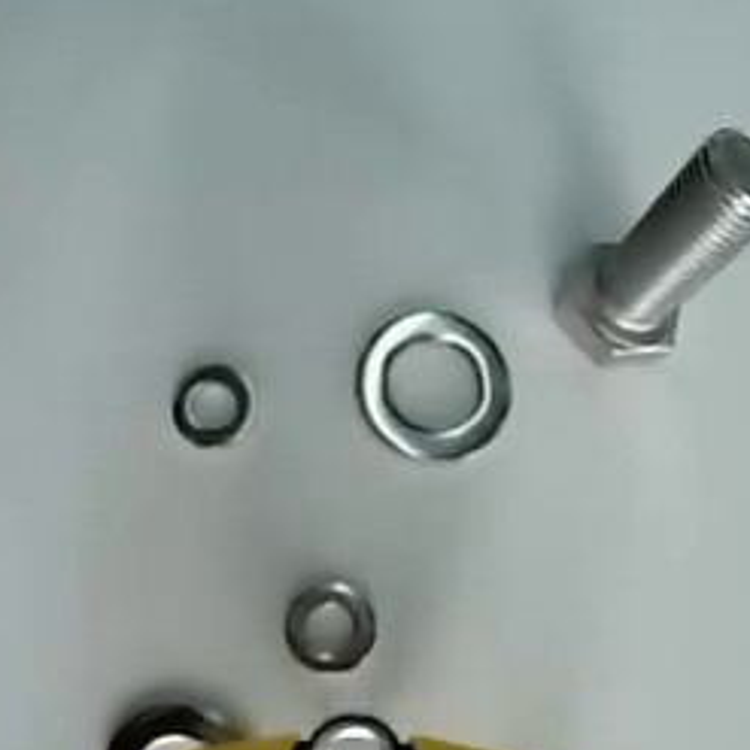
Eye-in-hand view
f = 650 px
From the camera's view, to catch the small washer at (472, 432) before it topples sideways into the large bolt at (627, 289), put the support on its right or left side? right
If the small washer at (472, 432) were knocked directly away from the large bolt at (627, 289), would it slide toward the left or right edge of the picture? left
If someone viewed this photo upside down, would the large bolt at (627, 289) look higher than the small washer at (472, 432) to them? no
